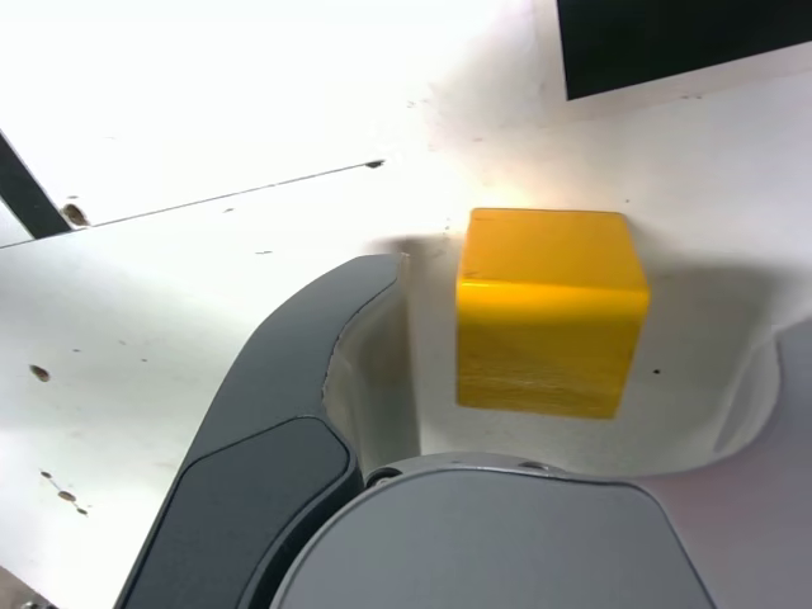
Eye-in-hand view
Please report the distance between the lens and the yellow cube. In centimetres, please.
around 11.0 cm
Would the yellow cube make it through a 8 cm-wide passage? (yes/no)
yes
